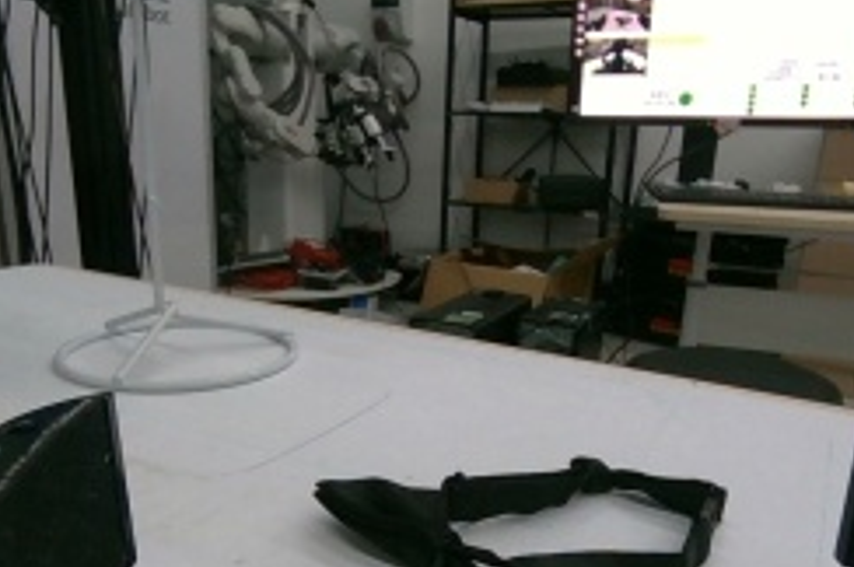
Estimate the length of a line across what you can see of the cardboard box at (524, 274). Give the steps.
Actual size ≈ 63.2 cm
Edges: (426, 283), (597, 268)
Apparent size = √((597 − 426)² + (283 − 268)²) = 172 px
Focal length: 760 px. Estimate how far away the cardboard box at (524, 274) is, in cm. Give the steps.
Depth = focal length × actual size / apparent size = 760 × 63.2 / 172 = 279.3 cm
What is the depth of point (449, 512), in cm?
25.5
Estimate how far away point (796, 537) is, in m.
0.267
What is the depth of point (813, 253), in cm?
226.4
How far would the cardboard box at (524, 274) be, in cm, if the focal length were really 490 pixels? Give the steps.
Depth = focal length × actual size / apparent size = 490 × 63.2 / 172 = 180.0 cm
